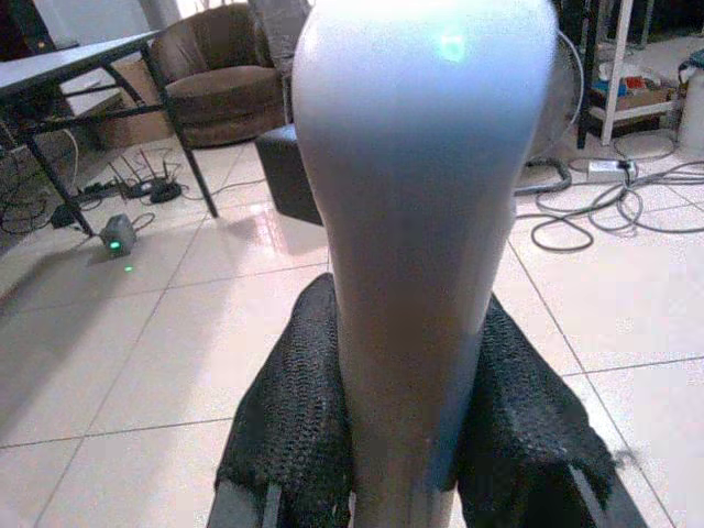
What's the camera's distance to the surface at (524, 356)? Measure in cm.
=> approximately 6.4cm
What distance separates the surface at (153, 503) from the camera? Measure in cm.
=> approximately 78.6cm
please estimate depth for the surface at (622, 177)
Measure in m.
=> approximately 1.348m
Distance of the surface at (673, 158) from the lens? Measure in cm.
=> approximately 140.3cm
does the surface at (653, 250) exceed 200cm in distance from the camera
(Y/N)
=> N
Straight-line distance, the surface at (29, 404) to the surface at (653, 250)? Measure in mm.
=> approximately 1505mm
